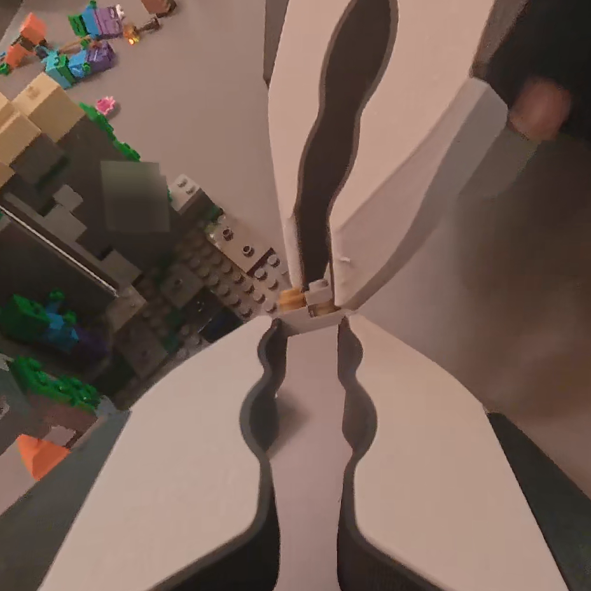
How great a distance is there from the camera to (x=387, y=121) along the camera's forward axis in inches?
4.49

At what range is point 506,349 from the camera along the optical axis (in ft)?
0.567

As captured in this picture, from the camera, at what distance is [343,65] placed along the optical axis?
5.24 inches

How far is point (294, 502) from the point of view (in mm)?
174

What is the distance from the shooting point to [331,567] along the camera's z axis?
15.8cm

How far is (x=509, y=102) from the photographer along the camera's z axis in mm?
110

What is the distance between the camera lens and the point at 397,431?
0.087m

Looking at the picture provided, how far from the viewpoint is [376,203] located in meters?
0.114

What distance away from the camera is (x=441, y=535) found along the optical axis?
67 millimetres

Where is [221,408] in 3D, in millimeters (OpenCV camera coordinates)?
(-13, 22, 93)
